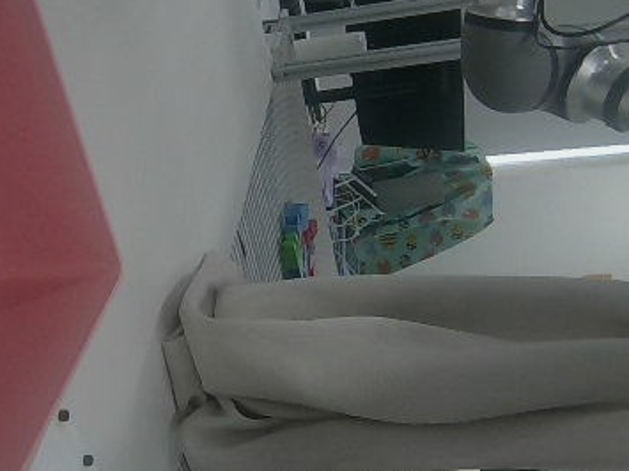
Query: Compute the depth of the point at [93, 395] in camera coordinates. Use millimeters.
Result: Depth: 730mm.
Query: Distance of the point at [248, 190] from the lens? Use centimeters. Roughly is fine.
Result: Approximately 140cm.
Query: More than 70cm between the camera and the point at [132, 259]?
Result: yes
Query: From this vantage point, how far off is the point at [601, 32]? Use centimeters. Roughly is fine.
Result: Roughly 120cm from the viewpoint.
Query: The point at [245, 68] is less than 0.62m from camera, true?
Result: no
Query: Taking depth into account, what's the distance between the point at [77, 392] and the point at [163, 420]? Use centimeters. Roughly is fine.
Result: Best guess: 22cm.
